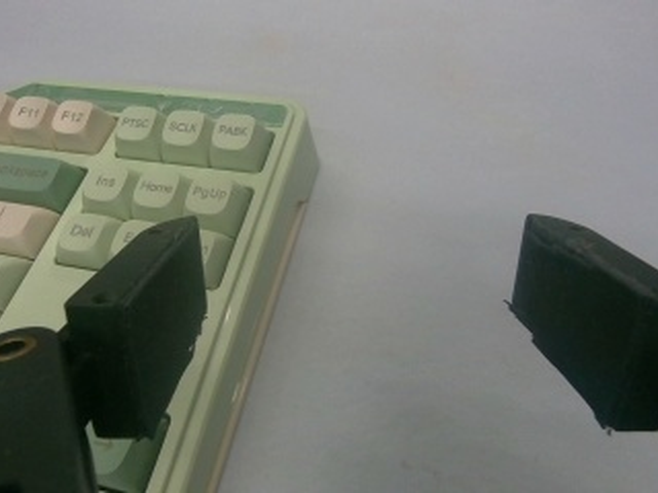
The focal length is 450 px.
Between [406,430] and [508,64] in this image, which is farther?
[508,64]

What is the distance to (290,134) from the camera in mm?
167

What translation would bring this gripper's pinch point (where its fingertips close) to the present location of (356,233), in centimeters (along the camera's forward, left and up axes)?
(6.5, -0.2, 1.2)

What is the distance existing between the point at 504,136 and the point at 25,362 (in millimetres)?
197

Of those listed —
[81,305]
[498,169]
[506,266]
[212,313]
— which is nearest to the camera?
[81,305]

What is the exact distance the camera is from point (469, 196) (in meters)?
0.184

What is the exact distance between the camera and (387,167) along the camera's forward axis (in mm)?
196

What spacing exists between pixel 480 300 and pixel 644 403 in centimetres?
8.6

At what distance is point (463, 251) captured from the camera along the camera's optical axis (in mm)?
170

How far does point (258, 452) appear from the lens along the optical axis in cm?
13.4

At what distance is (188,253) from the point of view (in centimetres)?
9.0

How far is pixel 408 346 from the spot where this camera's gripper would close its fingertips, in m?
0.050

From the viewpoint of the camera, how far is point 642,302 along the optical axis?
2.68 inches

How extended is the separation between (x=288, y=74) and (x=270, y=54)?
0.077 feet

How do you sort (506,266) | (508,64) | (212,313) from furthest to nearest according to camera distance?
(508,64), (506,266), (212,313)

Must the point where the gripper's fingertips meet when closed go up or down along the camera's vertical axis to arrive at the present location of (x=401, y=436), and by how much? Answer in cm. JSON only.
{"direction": "down", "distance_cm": 5.1}

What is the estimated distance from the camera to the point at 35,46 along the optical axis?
0.271 m

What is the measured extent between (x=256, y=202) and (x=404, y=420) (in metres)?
0.084

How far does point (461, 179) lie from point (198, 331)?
0.135 m

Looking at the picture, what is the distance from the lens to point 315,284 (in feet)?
0.543

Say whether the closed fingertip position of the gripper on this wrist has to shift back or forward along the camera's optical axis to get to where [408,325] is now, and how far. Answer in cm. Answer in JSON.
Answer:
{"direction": "forward", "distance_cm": 4.2}

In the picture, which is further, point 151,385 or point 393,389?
point 393,389

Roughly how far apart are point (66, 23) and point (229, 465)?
11.48 inches

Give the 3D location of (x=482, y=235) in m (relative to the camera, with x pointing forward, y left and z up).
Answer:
(0.173, -0.059, 0.004)

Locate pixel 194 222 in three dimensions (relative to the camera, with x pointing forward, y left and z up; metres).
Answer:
(0.095, 0.029, 0.005)

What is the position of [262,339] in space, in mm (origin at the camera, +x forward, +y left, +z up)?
(150, 22, -31)

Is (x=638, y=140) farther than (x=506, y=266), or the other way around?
(x=638, y=140)
